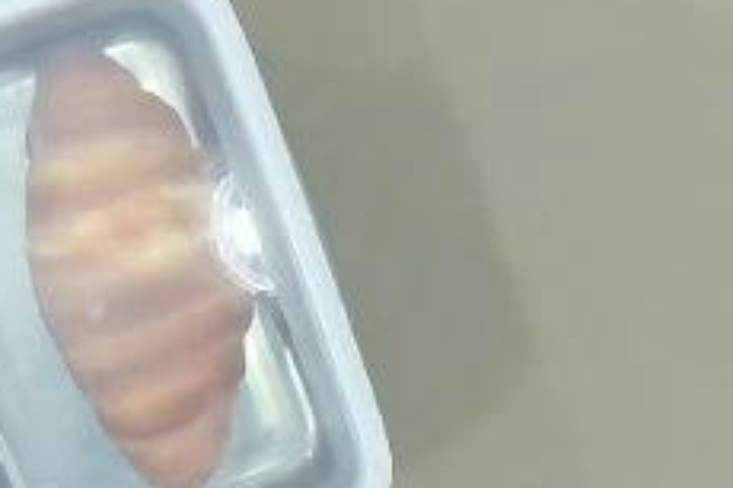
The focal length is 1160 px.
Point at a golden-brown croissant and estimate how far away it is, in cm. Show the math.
Location: (141, 304)
Endpoints: (59, 63), (207, 478)
Size in the image = √((207 - 59)² + (478 - 63)²) = 441 px
Real size ≈ 14.3 cm
Distance from the camera = focal length · real size / size in the image = 1160 · 14.3 / 441 = 37.6 cm
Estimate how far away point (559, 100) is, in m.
0.40
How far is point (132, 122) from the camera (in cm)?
36.1
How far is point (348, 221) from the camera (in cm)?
39.0
